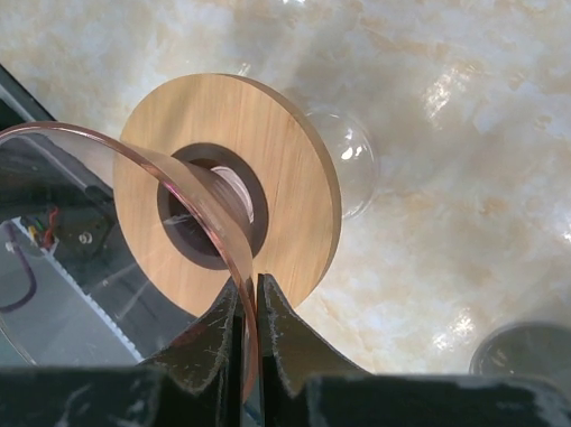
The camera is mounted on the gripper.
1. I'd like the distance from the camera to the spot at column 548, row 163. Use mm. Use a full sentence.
The camera sees the spot at column 548, row 163 at a depth of 269 mm.
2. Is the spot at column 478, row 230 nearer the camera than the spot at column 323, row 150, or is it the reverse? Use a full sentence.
Checking the spot at column 478, row 230 against the spot at column 323, row 150, the one with less depth is the spot at column 323, row 150.
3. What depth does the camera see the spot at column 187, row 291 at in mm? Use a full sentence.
The scene depth at the spot at column 187, row 291 is 217 mm.
